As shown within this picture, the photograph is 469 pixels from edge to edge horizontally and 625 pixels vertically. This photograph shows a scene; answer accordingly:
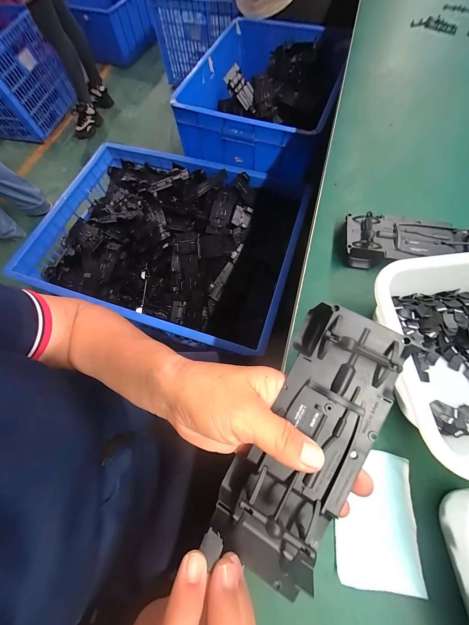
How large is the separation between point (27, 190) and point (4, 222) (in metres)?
0.23

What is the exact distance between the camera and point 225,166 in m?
0.79

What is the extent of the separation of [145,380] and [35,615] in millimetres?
168

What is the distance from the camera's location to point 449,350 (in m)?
0.24

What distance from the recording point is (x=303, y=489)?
0.494 feet

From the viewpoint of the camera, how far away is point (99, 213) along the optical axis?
849mm

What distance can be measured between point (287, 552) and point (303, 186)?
0.90 m

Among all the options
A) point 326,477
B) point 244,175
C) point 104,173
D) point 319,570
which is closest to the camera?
point 326,477

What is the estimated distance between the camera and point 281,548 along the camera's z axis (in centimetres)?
15.3

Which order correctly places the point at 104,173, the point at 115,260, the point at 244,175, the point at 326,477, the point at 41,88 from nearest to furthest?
the point at 326,477, the point at 115,260, the point at 244,175, the point at 104,173, the point at 41,88

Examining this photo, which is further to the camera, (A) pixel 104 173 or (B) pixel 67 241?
(A) pixel 104 173

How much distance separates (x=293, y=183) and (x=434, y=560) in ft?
2.96

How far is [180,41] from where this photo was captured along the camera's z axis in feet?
4.58

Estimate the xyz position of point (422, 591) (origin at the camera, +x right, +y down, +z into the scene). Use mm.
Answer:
(153, 228, 180)

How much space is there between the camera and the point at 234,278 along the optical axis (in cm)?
71.5

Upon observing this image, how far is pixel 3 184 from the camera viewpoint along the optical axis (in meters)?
1.16

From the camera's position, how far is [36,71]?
148.2 cm

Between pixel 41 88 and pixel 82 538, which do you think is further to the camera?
pixel 41 88

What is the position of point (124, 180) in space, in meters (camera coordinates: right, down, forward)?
(-0.428, -0.514, 0.857)

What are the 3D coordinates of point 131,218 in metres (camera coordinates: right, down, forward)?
(-0.351, -0.320, 0.750)

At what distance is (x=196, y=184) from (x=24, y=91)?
5.920 ft

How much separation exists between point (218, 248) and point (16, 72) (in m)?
2.12
